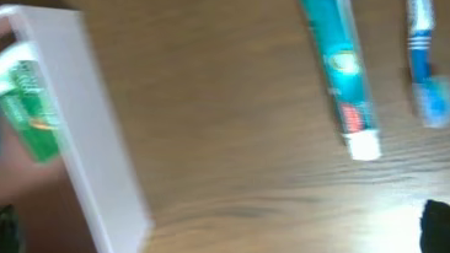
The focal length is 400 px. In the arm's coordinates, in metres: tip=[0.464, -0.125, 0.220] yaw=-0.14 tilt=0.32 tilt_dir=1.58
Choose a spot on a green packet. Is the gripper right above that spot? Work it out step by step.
Green packet: at (9, 71)
Where the gripper would land: (227, 92)
Offset right in the picture ≈ -0.163 m
Offset up in the picture ≈ 0.017 m
Picture right, in the arm's axes = (cos(yaw), sin(yaw)) = (cos(-0.14), sin(-0.14)) = (0.990, -0.140)
Picture up, in the arm's axes = (-sin(yaw), cos(yaw)) = (0.140, 0.990)
Move = offset right × picture right + offset up × picture up = -0.163 × (0.990, -0.140) + 0.017 × (0.140, 0.990) = (-0.159, 0.040) m
New position = tip + move = (0.464, -0.125) + (-0.159, 0.040) = (0.305, -0.085) m
Length of the move = √((-0.159)² + 0.040²) = 0.164 m
Lined up (within 0.02 m)? 0.164 ≥ 0.02, so no
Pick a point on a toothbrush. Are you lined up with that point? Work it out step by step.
Toothbrush: at (432, 87)
Where the gripper would land: (227, 92)
Offset right in the picture ≈ 0.154 m
Offset up in the picture ≈ 0.006 m
Picture right, in the arm's axes = (cos(yaw), sin(yaw)) = (cos(-0.14), sin(-0.14)) = (0.990, -0.140)
Picture up, in the arm's axes = (-sin(yaw), cos(yaw)) = (0.140, 0.990)
Move = offset right × picture right + offset up × picture up = 0.154 × (0.990, -0.140) + 0.006 × (0.140, 0.990) = (0.153, -0.016) m
New position = tip + move = (0.464, -0.125) + (0.153, -0.016) = (0.617, -0.141) m
Length of the move = √(0.153² + (-0.016)²) = 0.154 m
Lined up (within 0.02 m)? 0.154 ≥ 0.02, so no
